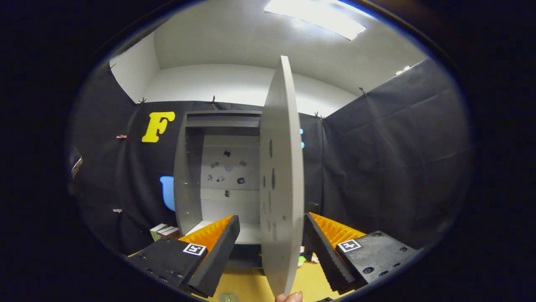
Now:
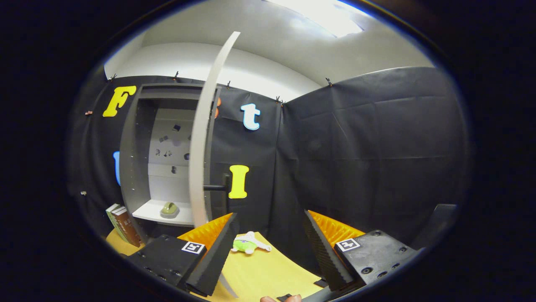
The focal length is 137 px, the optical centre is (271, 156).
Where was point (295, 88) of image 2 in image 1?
[333, 102]
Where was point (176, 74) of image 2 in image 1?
[214, 99]
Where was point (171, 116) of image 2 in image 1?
[219, 142]
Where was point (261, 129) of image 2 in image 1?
[306, 147]
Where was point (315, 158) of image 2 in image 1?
[363, 171]
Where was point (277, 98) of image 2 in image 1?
[316, 114]
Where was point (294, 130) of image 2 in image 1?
[338, 144]
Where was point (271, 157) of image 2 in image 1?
[319, 173]
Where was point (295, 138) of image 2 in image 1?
[340, 152]
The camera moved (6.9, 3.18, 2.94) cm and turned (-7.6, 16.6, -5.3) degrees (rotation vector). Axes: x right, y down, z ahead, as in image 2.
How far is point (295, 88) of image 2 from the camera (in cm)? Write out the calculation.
Match in image 1: (333, 102)
Lens distortion: too large to triangulate
Estimated depth ≈ 160.9 cm
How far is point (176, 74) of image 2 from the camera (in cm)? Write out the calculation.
Match in image 1: (214, 99)
Lens distortion: too large to triangulate
Estimated depth ≈ 72.4 cm
